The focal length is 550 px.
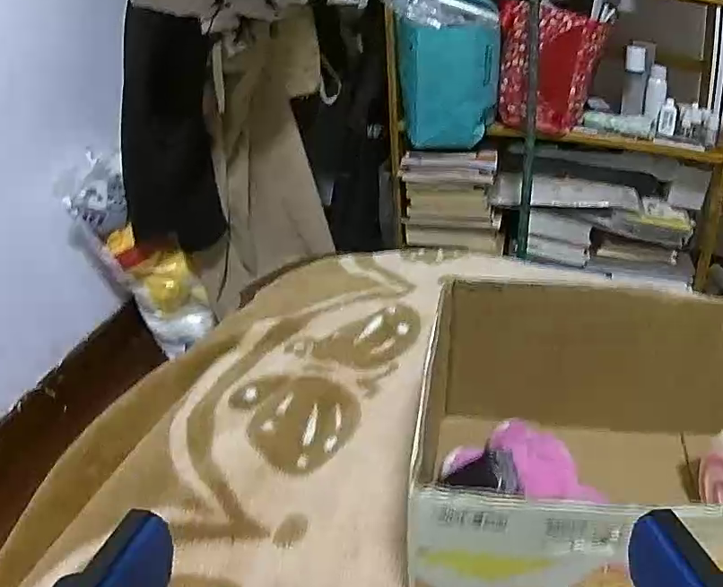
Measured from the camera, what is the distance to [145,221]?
1.00 metres

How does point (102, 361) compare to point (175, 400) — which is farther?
point (102, 361)

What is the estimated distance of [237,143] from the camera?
1.04 metres

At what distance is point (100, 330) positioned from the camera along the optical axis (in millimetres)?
1185

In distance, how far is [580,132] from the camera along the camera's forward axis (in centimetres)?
99.9

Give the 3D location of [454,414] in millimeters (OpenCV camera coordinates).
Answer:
(60, 79, 353)

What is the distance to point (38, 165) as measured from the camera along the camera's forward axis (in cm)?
94.7

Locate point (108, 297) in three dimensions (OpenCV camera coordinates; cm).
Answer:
(-59.1, -0.2, 119.9)

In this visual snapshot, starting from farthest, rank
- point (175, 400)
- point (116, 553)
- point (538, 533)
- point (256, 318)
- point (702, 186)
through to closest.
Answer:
point (702, 186)
point (256, 318)
point (175, 400)
point (538, 533)
point (116, 553)

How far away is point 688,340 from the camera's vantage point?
0.935 feet

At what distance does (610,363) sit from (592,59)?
0.85 m

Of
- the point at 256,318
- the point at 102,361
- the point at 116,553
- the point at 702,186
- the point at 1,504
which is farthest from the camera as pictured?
the point at 102,361

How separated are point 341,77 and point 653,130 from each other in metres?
0.67

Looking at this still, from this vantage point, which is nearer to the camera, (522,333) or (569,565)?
(569,565)

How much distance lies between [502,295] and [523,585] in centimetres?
15.3

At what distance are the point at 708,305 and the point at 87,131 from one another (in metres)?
1.15

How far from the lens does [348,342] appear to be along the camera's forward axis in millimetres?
466

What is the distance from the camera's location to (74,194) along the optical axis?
969mm

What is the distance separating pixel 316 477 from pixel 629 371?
0.21 meters

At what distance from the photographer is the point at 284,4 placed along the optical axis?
88.8cm

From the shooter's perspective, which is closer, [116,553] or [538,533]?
[116,553]

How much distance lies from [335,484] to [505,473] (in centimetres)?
12.6

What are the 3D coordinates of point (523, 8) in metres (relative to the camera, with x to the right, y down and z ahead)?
(0.287, -0.539, 0.902)
